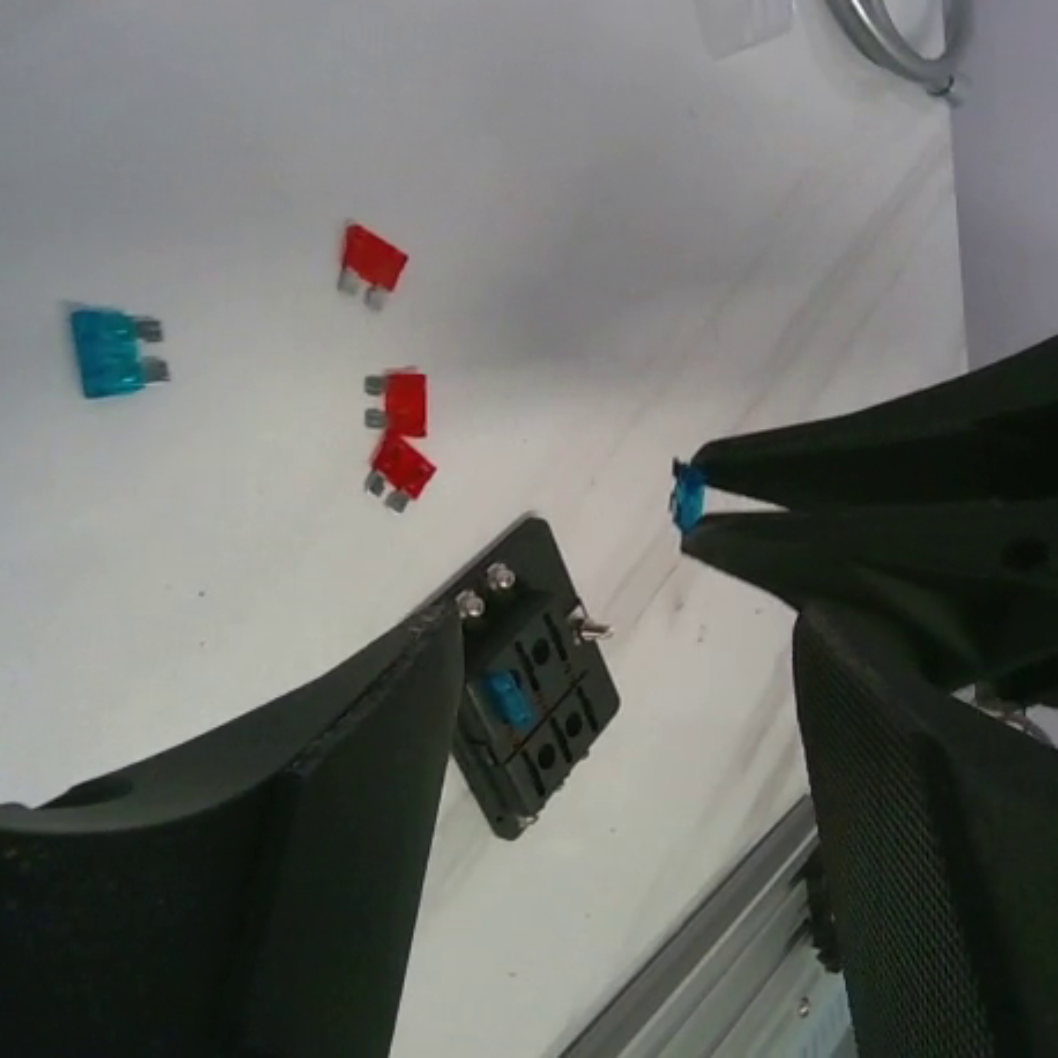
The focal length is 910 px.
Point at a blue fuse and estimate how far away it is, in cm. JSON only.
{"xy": [109, 340], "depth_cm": 19.9}
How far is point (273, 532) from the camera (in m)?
0.23
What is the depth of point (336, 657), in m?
0.25
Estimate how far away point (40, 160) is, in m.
0.19
